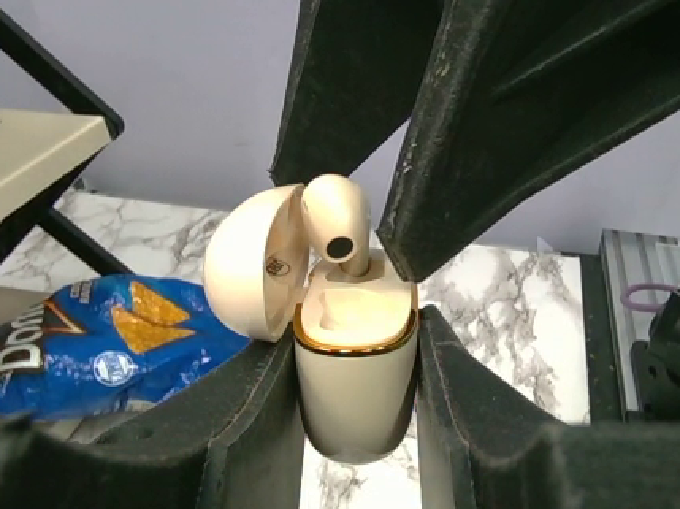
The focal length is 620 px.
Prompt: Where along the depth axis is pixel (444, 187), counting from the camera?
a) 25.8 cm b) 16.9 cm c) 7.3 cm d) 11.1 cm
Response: d) 11.1 cm

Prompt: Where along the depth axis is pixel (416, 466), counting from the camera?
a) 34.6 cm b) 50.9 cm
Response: b) 50.9 cm

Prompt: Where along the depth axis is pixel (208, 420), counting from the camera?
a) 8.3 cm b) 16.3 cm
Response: a) 8.3 cm

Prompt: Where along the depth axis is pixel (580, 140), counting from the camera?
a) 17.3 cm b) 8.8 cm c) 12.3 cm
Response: c) 12.3 cm

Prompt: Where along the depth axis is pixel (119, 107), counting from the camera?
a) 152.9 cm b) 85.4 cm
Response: b) 85.4 cm

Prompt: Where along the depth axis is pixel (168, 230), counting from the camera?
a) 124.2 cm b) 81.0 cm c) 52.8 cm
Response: b) 81.0 cm

